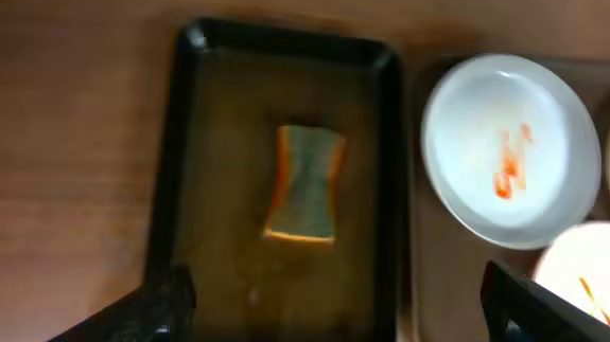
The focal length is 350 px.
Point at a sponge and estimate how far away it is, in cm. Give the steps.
Pixel: (305, 184)
Opposite edges: (298, 242), (311, 127)
Size in pixels = √((311 − 298)² + (242 − 127)²) = 116 px
Real size ≈ 9.6 cm
Distance = focal length × real size / size in pixels = 350 × 9.6 / 116 = 29.0 cm
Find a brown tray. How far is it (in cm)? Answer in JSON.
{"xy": [435, 286], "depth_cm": 31.0}
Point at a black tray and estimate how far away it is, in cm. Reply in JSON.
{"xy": [212, 276], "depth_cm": 27.6}
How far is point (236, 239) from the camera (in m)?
0.28
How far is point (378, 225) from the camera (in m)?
0.31
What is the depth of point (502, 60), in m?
0.35
